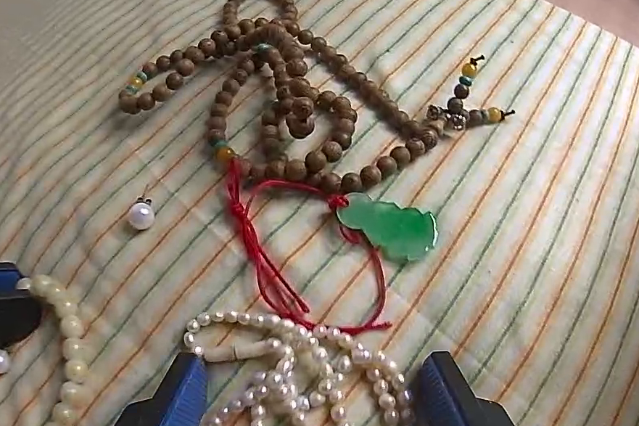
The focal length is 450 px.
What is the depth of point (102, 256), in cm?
13.6
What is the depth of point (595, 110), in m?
0.156
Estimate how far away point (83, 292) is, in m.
0.131
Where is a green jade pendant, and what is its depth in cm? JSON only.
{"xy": [401, 232], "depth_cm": 13.3}
